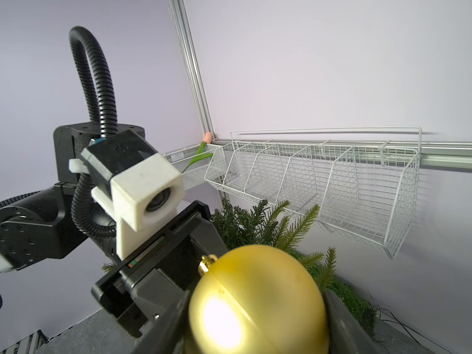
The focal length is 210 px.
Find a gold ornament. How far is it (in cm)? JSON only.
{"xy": [256, 334], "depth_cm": 6.5}
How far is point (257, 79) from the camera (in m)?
0.59
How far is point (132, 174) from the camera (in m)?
0.10
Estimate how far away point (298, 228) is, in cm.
28.5
